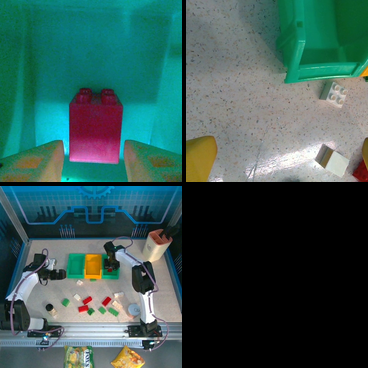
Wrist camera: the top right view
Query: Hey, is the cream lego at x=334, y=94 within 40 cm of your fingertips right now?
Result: yes
